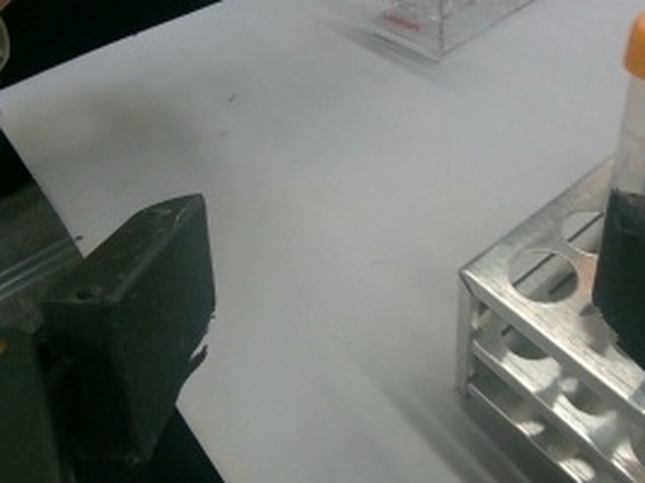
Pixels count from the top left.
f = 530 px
Question: Of the metal rack @ <566, 303> and the spot at pixel <489, 469>, which is a longer way from the camera? Reply in plain English.
Answer: That would be the spot at pixel <489, 469>.

Question: Depth of the spot at pixel <547, 276> from the viewer? Measure in centimeters. Reply in plain English.
Answer: I'd say 14.2 cm.

Question: Estimate depth: the spot at pixel <199, 467>. Measure in centimeters. Reply in plain English.
Answer: It's about 20.0 cm away.

Question: How far is the spot at pixel <199, 467> to the metal rack @ <566, 303>? Measure in centimeters. Reply in plain English.
Answer: Straight line: 14.4 cm.

Question: Distance of the spot at pixel <51, 196> from camera < 20 cm? Return a boolean.
Answer: false

Question: Need depth of the spot at pixel <634, 262> from the camera. Measure in centimeters. Reply in plain English.
Answer: Close to 8.4 cm.

Question: In terms of depth, which comes first from the camera: the spot at pixel <609, 440> or the spot at pixel <363, 112>? Reply in plain English.
Answer: The spot at pixel <609, 440> is nearer.

Question: Checking: how far is the spot at pixel <634, 262> from the spot at pixel <547, 276>? Measure in centimeters. Reply in plain English.
Answer: It comes to 5.9 cm.

